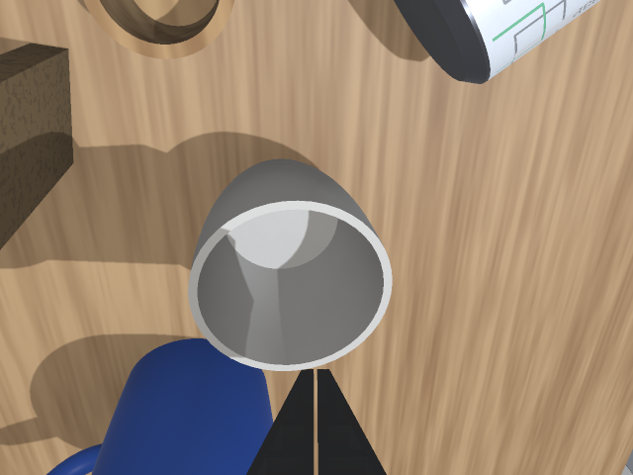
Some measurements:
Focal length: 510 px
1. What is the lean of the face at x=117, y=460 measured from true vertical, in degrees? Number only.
2
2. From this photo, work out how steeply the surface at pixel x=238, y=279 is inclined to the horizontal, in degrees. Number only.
79
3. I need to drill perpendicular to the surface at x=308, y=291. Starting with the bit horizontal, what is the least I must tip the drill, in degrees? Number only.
10
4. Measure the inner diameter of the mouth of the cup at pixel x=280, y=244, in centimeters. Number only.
5.5
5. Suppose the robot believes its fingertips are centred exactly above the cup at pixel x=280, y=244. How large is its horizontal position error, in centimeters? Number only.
1.8
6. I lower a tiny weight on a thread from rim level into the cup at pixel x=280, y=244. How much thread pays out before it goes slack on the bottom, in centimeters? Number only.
4.9
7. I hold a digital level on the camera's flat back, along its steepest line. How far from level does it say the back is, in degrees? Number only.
29
